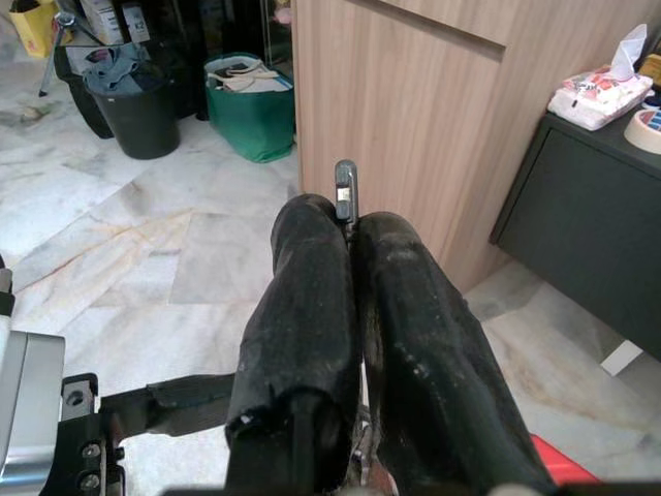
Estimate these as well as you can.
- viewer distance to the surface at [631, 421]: 96.0 centimeters
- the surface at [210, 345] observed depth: 107.6 centimeters
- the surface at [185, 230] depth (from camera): 136.0 centimeters
